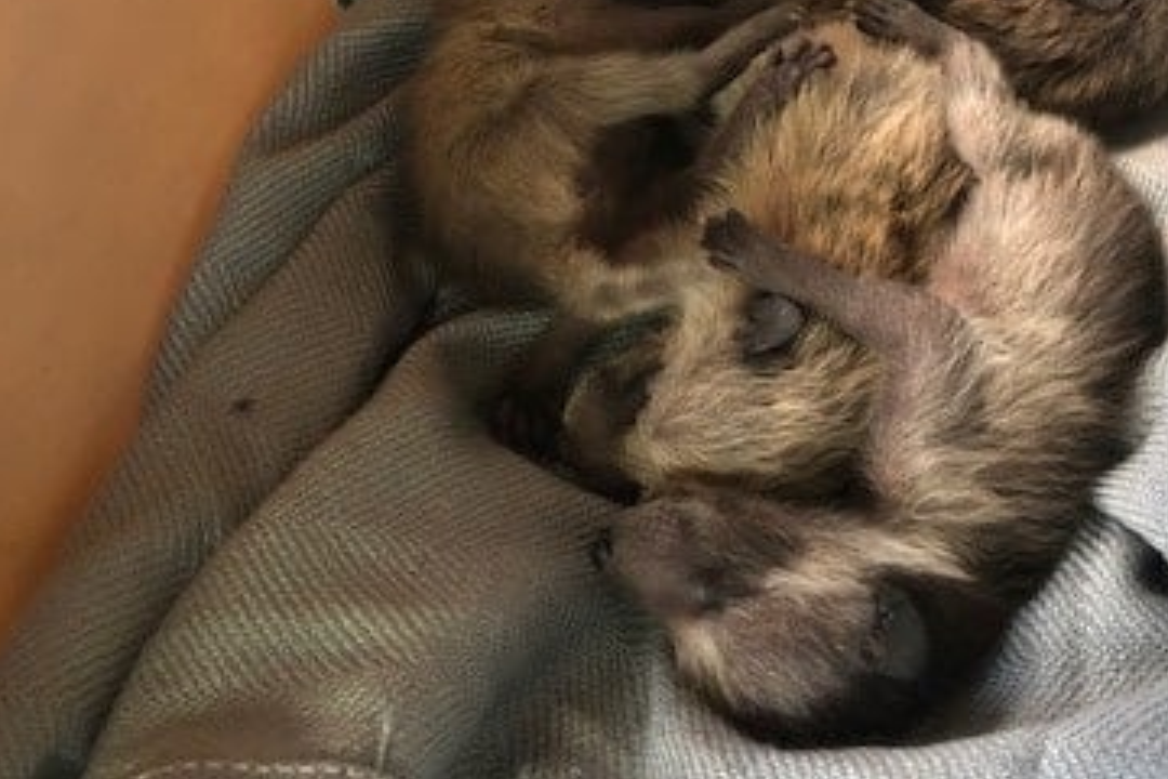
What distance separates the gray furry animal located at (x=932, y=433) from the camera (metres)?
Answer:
0.580 m
